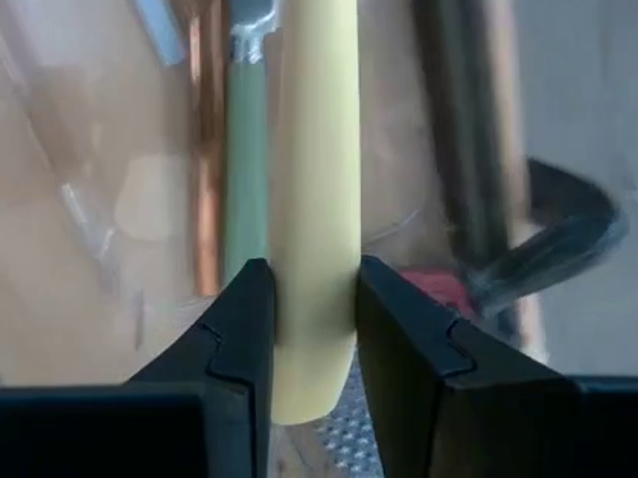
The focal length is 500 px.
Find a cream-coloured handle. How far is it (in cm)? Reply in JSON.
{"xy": [317, 166], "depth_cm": 9.1}
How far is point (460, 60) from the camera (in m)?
0.190
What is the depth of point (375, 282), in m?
0.092
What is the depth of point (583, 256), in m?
0.208
